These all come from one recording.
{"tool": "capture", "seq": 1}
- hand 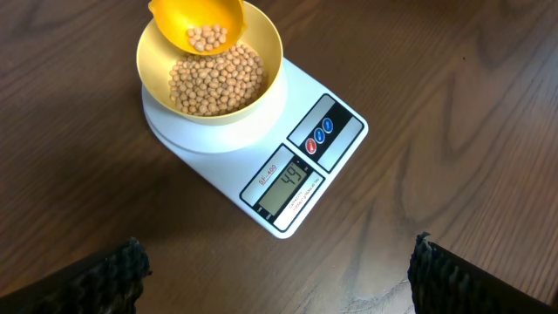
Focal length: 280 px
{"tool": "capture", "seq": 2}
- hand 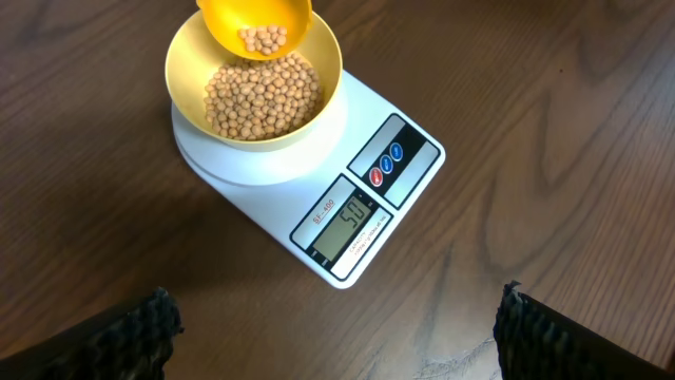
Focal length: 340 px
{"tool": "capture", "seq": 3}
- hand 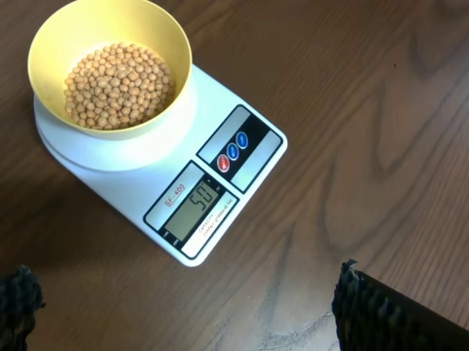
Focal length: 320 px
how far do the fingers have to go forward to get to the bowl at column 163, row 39 ~21.7 centimetres
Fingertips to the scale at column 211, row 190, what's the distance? ~18.4 centimetres
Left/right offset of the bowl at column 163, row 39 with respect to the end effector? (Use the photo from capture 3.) 2.2 centimetres left
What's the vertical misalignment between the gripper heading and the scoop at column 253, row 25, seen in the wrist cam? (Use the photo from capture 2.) 7.1 centimetres up
